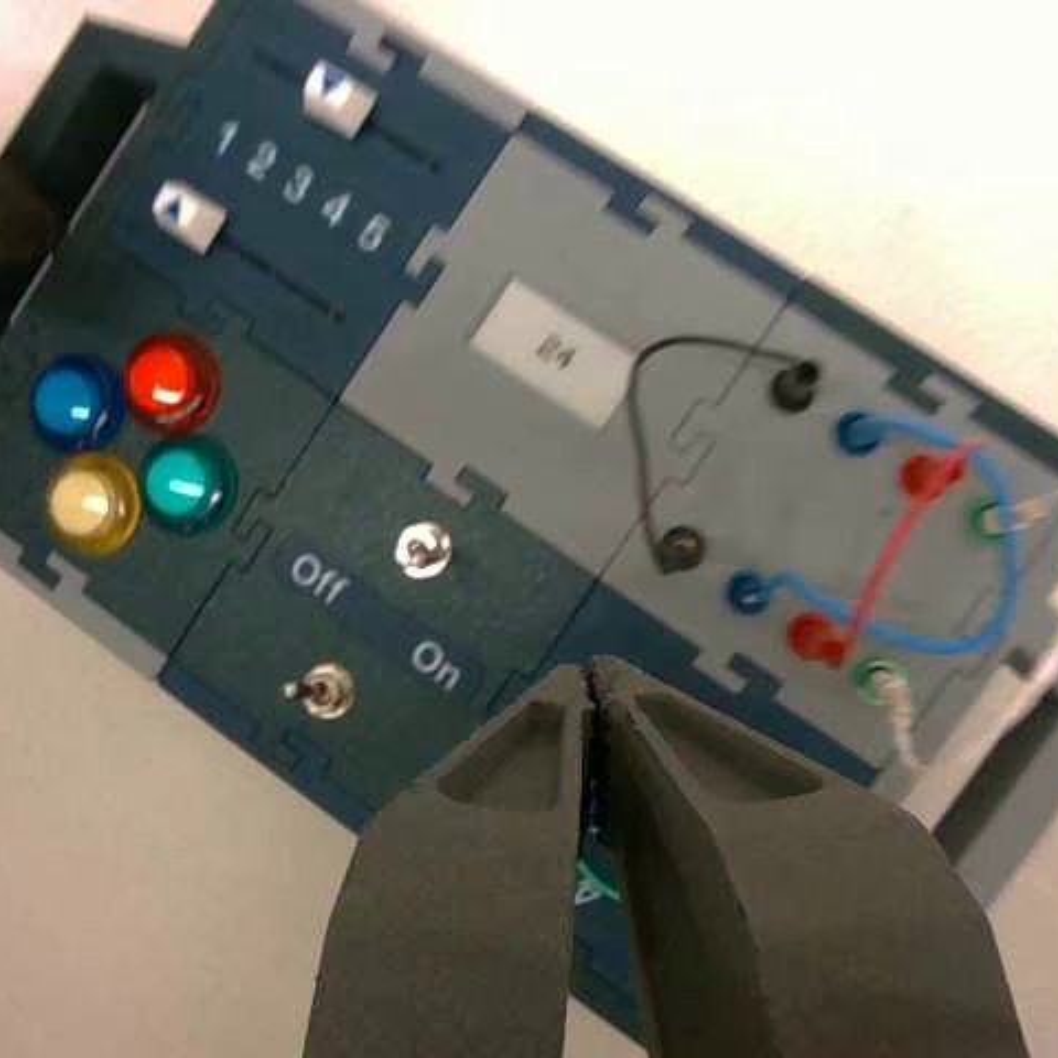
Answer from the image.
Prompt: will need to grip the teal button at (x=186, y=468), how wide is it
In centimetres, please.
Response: 2.9

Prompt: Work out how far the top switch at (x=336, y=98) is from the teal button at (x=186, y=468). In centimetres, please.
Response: 12.3

